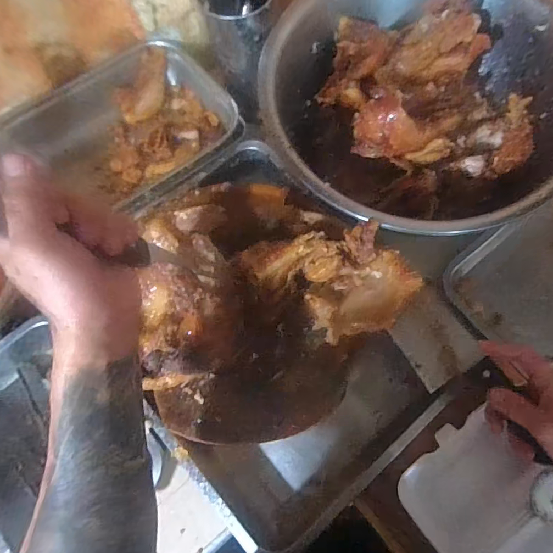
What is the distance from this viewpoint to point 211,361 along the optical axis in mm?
456

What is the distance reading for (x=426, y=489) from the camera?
41.6 cm

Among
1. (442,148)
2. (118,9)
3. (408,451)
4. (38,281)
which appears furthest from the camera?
(118,9)

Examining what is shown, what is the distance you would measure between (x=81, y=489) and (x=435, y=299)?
423 millimetres

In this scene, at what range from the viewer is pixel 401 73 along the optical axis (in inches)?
22.48

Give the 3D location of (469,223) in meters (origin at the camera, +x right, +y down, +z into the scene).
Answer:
(0.221, -0.058, 0.433)

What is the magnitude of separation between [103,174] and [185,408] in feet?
1.266

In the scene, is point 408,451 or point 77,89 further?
point 77,89

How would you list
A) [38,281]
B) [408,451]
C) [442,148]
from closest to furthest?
[38,281] → [408,451] → [442,148]

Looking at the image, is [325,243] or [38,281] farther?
[325,243]

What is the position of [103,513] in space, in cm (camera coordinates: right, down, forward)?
(-11.6, 16.6, 29.1)

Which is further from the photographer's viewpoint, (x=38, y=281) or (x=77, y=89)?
(x=77, y=89)

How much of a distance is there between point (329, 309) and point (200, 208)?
0.698 ft

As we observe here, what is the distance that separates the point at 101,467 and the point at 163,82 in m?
0.580

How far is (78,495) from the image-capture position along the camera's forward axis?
285 millimetres

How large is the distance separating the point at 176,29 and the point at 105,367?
548 mm

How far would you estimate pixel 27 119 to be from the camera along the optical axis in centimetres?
63.4

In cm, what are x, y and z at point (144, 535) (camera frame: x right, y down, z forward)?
(-9.5, 19.5, 30.7)

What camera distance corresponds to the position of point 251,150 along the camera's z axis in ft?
1.924

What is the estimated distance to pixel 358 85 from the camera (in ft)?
1.755

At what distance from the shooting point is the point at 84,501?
0.286 meters

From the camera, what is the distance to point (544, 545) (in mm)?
376

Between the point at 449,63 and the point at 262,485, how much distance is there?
0.586 m
